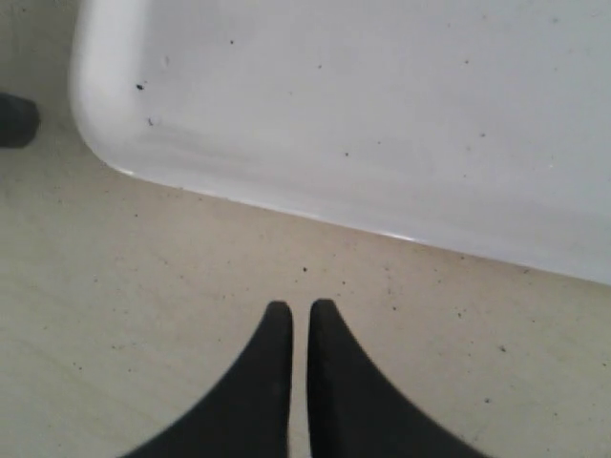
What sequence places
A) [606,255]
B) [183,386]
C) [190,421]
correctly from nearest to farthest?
[190,421]
[606,255]
[183,386]

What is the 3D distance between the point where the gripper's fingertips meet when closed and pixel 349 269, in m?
0.040

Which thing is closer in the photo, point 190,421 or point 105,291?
point 190,421

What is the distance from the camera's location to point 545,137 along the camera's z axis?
14.5 centimetres

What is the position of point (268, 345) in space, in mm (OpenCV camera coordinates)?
(-7, 27, 92)

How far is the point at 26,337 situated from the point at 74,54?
0.343 ft

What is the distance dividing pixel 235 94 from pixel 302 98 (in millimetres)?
23

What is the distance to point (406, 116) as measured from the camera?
0.151 meters

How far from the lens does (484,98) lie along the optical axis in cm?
14.7

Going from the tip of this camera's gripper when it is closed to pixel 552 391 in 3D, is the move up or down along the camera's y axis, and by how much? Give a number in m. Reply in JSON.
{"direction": "down", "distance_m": 0.024}

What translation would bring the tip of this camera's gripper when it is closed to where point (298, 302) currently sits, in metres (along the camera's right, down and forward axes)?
(-0.001, 0.000, 0.038)

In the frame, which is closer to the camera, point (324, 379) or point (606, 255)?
point (324, 379)

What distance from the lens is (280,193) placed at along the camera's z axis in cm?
15.7

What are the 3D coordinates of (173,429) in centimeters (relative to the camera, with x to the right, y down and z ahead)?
(-1.8, 3.0, 6.5)

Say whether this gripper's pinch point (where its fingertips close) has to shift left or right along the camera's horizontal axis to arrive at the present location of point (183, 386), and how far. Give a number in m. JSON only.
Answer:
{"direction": "left", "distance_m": 0.041}

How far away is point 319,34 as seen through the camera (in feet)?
0.508

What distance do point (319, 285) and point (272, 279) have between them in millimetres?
16

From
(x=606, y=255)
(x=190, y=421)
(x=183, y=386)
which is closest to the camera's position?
(x=190, y=421)

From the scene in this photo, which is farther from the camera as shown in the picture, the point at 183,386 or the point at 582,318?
the point at 183,386

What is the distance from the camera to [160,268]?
166 millimetres

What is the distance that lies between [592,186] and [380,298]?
72 mm

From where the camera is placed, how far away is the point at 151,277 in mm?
167

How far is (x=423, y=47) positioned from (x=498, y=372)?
0.105m

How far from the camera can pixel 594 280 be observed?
14.3 cm

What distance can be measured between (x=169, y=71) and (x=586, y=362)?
6.44 inches

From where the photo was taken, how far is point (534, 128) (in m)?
0.145

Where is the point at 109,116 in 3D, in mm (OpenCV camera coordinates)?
(-68, -32, 165)
